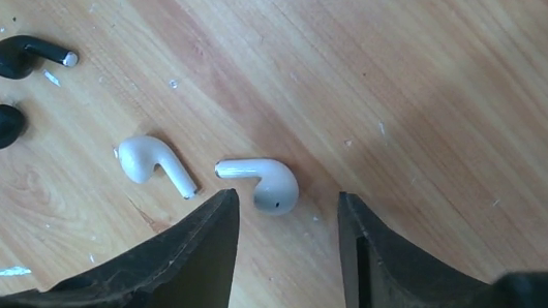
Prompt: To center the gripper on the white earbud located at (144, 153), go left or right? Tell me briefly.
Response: Confirmed: left.

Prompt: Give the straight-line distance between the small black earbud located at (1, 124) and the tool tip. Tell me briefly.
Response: About 4.8 in straight-line.

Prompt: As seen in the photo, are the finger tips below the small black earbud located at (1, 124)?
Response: Yes.

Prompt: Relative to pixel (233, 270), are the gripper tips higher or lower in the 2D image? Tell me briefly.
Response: In the 2D image, the gripper tips appear higher than pixel (233, 270).

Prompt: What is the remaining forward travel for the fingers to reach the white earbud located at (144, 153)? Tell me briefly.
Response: 0.7 in more.

